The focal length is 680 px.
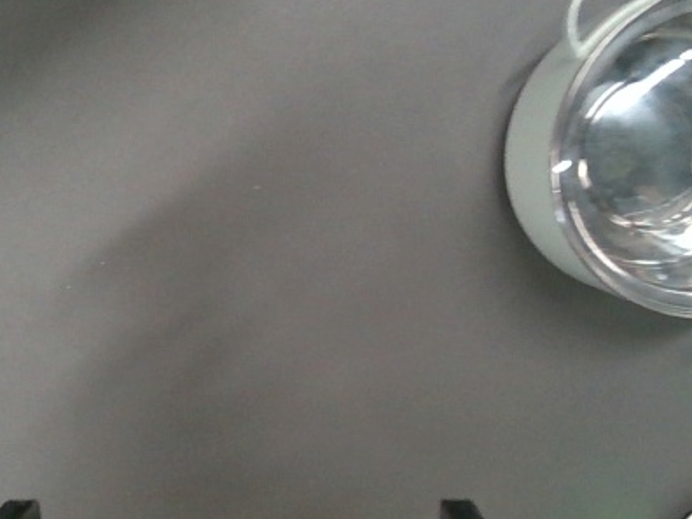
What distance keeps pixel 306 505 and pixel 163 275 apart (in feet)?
0.909

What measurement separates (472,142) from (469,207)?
0.191ft

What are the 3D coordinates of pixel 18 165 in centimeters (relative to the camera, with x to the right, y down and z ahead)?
(-30.5, -8.8, 60.3)

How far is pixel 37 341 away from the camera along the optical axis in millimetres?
633

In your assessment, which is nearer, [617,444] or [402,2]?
[402,2]

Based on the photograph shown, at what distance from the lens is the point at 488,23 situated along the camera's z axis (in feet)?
2.007

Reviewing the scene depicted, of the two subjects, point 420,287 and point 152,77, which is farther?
point 420,287

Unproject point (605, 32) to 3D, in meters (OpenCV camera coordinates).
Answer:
(0.180, -0.158, 0.499)

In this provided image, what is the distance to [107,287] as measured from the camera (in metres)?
0.628

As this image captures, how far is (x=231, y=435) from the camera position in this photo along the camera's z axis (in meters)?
0.663

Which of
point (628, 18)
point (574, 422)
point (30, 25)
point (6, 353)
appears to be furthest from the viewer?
point (574, 422)

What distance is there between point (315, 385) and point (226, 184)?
21.2cm

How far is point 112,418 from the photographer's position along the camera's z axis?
2.139 ft

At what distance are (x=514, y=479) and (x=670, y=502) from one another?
15.9cm

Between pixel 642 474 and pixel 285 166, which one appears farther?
pixel 642 474

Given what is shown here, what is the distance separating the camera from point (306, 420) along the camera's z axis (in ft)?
2.183

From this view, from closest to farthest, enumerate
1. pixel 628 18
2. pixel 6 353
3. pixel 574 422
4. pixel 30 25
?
pixel 628 18
pixel 30 25
pixel 6 353
pixel 574 422

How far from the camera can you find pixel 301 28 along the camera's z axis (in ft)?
1.971

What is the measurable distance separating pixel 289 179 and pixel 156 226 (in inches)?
5.19

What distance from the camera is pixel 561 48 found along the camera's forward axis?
0.548 m

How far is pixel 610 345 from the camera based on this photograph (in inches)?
26.44

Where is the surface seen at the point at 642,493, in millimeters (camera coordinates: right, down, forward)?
(296, 236, 703)

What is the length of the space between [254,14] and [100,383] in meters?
0.378
